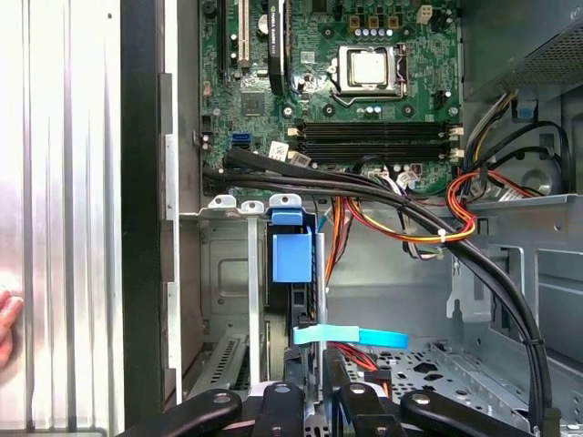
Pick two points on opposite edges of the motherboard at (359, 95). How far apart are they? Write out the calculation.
Real size ≈ 24.5 cm
Opposite edges: (201, 95), (458, 95)
Size in pixels = 458 - 201 = 257 px
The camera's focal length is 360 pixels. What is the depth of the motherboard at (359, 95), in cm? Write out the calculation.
Distance from the camera = focal length × real size / size in pixels = 360 × 24.5 / 257 = 34.3 cm
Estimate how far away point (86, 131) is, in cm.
34.9
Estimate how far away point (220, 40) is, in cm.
33.3
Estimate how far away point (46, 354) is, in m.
0.348
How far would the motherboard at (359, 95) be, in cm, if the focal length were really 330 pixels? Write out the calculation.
Distance from the camera = focal length × real size / size in pixels = 330 × 24.5 / 257 = 31.5 cm
